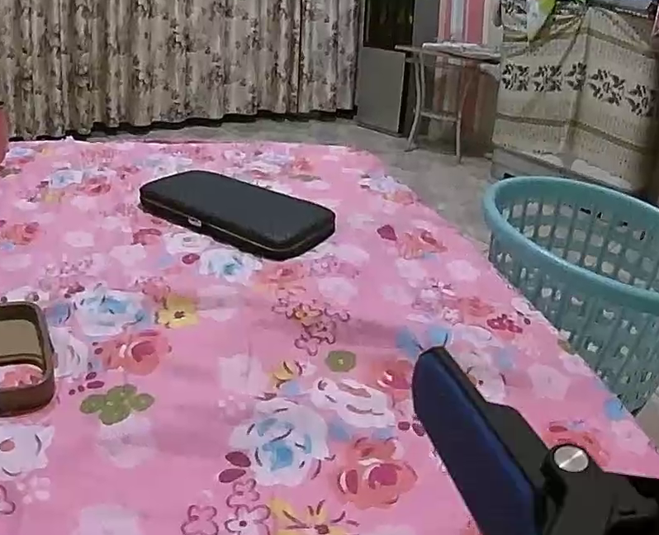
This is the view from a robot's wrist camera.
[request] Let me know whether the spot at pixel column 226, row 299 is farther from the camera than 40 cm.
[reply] no
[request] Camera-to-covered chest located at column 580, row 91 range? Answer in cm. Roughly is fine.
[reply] Close to 190 cm.
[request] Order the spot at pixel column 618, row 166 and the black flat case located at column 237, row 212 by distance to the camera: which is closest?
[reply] The black flat case located at column 237, row 212 is nearer the lens.
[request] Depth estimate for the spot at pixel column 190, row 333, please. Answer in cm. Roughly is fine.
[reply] The depth is 25 cm.
